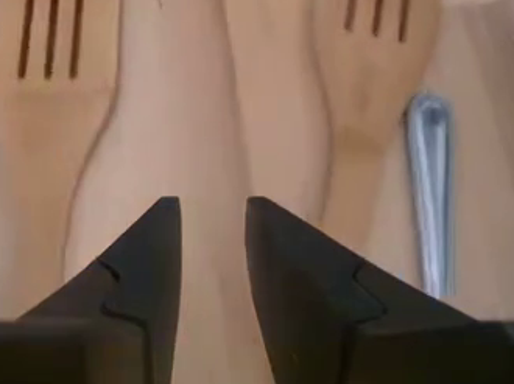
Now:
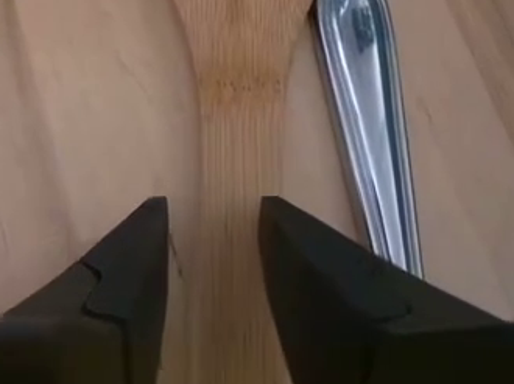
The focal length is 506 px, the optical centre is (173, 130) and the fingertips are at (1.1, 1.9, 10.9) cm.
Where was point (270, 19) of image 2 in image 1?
[381, 112]
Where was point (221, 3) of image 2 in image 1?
[353, 97]
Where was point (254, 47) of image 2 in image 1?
[370, 126]
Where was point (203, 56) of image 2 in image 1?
[338, 124]
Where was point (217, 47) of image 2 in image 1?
[347, 121]
